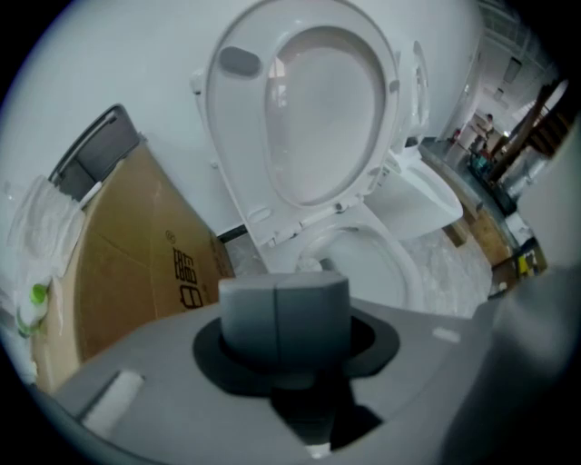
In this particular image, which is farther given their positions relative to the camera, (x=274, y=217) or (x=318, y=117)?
(x=274, y=217)

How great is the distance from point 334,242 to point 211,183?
0.48 m

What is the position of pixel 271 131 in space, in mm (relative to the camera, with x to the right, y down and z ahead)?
(-25, -124, 153)

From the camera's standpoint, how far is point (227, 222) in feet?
2.05

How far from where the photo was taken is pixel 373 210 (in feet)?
2.54

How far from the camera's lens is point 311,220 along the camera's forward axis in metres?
0.35

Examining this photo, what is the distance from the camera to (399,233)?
2.331ft

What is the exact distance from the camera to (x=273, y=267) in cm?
33.0

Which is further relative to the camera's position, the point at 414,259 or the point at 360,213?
the point at 414,259

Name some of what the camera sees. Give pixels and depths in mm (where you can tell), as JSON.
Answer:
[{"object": "bowl", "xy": [390, 263], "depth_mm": 353}, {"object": "brush", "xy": [310, 265]}]

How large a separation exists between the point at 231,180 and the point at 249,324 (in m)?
0.16

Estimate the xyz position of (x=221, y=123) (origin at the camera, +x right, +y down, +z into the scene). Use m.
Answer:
(-0.071, -0.107, 0.110)

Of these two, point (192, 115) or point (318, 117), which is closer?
point (318, 117)

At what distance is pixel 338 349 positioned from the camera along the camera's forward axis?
6.0 centimetres

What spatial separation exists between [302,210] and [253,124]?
19.4cm

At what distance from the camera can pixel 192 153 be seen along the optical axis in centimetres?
32.5

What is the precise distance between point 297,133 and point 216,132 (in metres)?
0.11

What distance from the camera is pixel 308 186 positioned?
25.7cm
